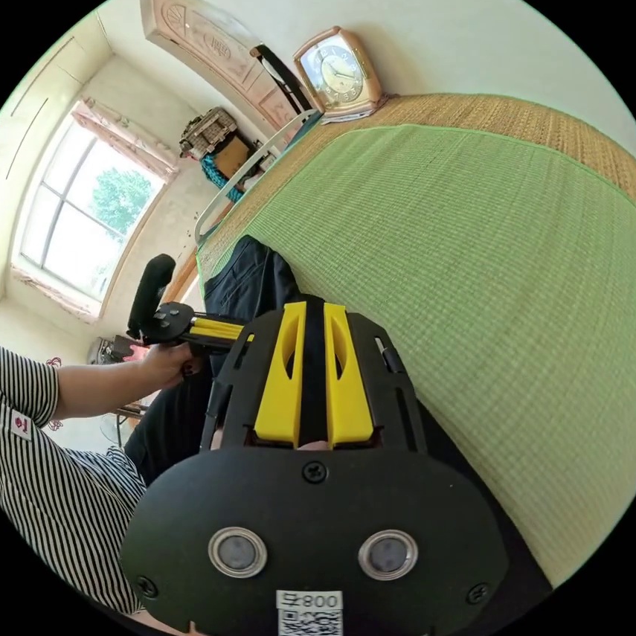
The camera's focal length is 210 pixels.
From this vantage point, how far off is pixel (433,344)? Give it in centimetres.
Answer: Close to 20.2 centimetres.
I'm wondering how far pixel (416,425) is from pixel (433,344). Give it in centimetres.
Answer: Around 16.7 centimetres, point to point.
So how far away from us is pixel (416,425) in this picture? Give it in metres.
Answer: It's about 0.062 metres away.
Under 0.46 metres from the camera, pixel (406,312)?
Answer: yes
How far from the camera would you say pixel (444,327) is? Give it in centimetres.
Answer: Its depth is about 20.1 centimetres.
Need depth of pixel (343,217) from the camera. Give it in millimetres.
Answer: Around 360 millimetres.
